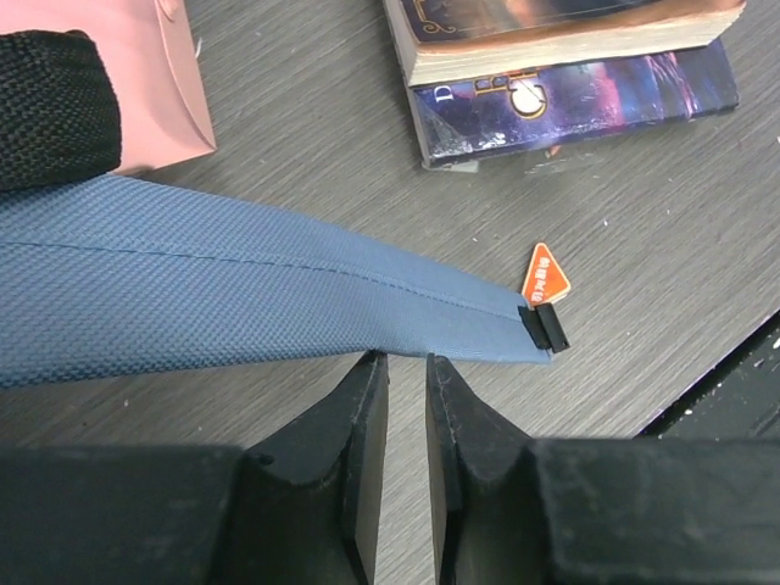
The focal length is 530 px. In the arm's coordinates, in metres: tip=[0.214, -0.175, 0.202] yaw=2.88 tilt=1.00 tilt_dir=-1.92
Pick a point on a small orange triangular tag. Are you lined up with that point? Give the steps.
Small orange triangular tag: pixel (547, 285)
Going straight down, the gripper lands at: (396, 358)
Error right in the image ≈ 0.121 m
Error up in the image ≈ 0.049 m
Image right, in the arm's axes = (cos(yaw), sin(yaw)) = (cos(2.88), sin(2.88)) = (-0.966, 0.259)
Image up, in the arm's axes = (-sin(yaw), cos(yaw)) = (-0.259, -0.966)
Move = error right * image right + error up * image up = 0.121 * (-0.966, 0.259) + 0.049 * (-0.259, -0.966) = (-0.130, -0.016) m
Target = tip + move = (0.214, -0.175) + (-0.130, -0.016) = (0.084, -0.191) m
Length of the move = sqrt((-0.130)^2 + (-0.016)^2) = 0.131 m
Lined up (within 0.02 m)? 0.131 >= 0.02, so no
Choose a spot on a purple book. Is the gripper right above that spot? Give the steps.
Purple book: pixel (536, 109)
Going straight down, the gripper lands at: (396, 358)
Error right in the image ≈ 0.102 m
Error up in the image ≈ 0.154 m
Image right, in the arm's axes = (cos(yaw), sin(yaw)) = (cos(2.88), sin(2.88)) = (-0.966, 0.259)
Image up, in the arm's axes = (-sin(yaw), cos(yaw)) = (-0.259, -0.966)
Move = error right * image right + error up * image up = 0.102 * (-0.966, 0.259) + 0.154 * (-0.259, -0.966) = (-0.138, -0.122) m
Target = tip + move = (0.214, -0.175) + (-0.138, -0.122) = (0.076, -0.297) m
Length of the move = sqrt((-0.138)^2 + (-0.122)^2) = 0.184 m
Lined up (within 0.02 m)? 0.184 >= 0.02, so no
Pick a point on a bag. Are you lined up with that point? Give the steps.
Bag: pixel (138, 29)
Going straight down, the gripper lands at: (396, 358)
Error right in the image ≈ -0.118 m
Error up in the image ≈ 0.159 m
Image right, in the arm's axes = (cos(yaw), sin(yaw)) = (cos(2.88), sin(2.88)) = (-0.966, 0.259)
Image up, in the arm's axes = (-sin(yaw), cos(yaw)) = (-0.259, -0.966)
Move = error right * image right + error up * image up = -0.118 * (-0.966, 0.259) + 0.159 * (-0.259, -0.966) = (0.073, -0.184) m
Target = tip + move = (0.214, -0.175) + (0.073, -0.184) = (0.287, -0.359) m
Length of the move = sqrt(0.073^2 + (-0.184)^2) = 0.198 m
Lined up (within 0.02 m)? 0.198 >= 0.02, so no
